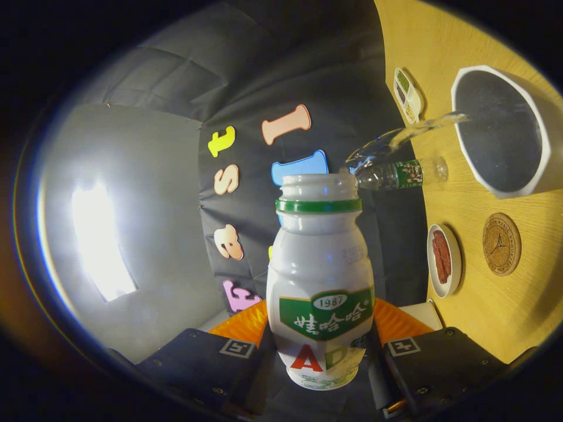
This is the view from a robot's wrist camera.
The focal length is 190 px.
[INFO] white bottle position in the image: x=320, y=275
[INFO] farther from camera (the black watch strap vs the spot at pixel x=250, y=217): Not in the image
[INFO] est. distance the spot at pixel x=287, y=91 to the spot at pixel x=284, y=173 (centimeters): 49.6
